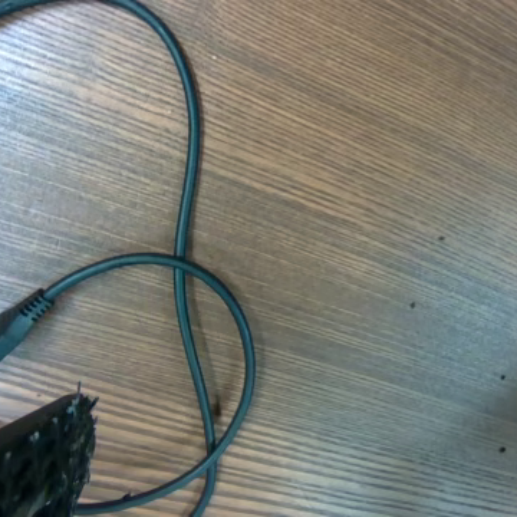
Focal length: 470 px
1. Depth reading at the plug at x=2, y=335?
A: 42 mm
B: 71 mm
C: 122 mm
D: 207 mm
D
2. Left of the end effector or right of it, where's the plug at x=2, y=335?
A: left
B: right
A
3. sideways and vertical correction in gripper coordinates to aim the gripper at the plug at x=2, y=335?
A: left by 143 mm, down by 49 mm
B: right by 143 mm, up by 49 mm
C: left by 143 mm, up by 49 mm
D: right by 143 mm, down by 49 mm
A
